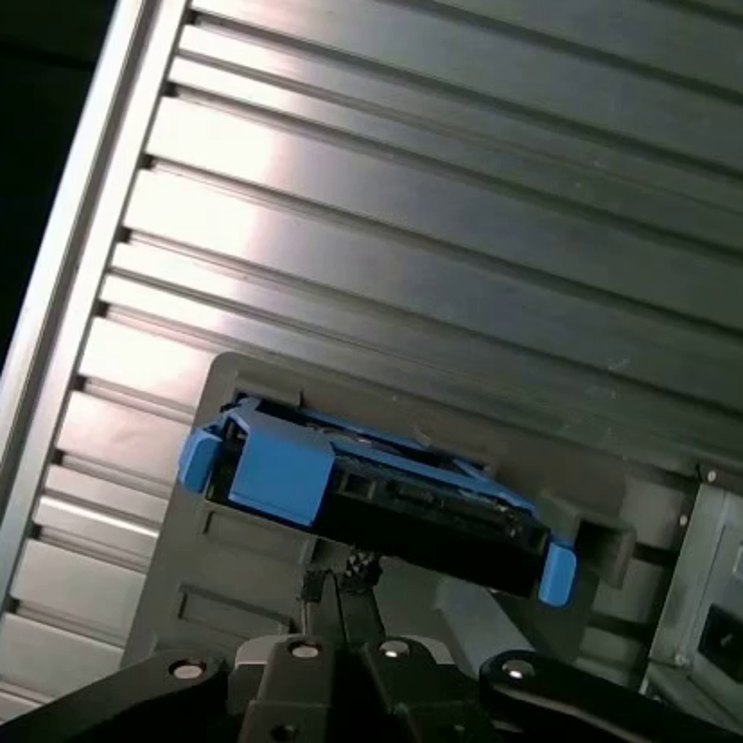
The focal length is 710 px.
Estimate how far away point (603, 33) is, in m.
0.364
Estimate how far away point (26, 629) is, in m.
0.360
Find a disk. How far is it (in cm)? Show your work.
Location: (374, 498)
Opposite edges: (191, 434), (574, 557)
Apparent size = √((574 − 191)² + (557 − 434)²) = 402 px
Real size ≈ 11.3 cm
Distance = focal length × real size ÷ apparent size = 710 × 11.3 ÷ 402 = 20.0 cm
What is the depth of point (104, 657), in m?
0.358
